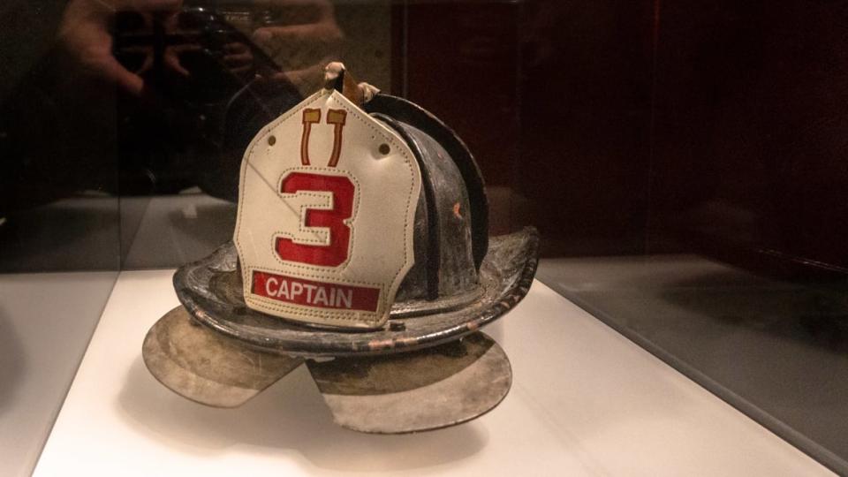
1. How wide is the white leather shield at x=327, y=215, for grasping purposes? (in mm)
118mm
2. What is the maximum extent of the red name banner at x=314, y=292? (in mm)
84mm
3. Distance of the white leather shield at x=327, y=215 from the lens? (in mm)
806mm
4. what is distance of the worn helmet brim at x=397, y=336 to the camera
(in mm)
783mm
